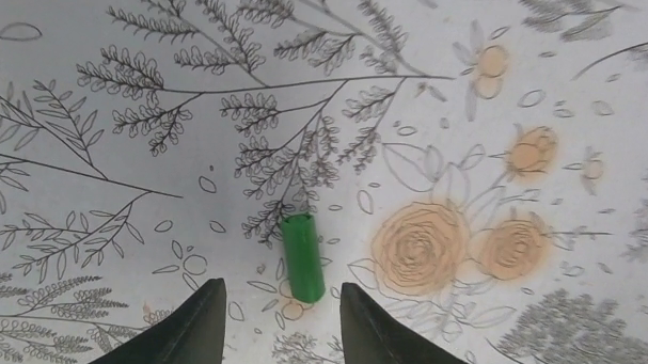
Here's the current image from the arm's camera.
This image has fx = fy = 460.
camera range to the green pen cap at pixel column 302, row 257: 16.1 cm
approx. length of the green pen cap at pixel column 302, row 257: 3.3 cm
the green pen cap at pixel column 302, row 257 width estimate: 1.2 cm
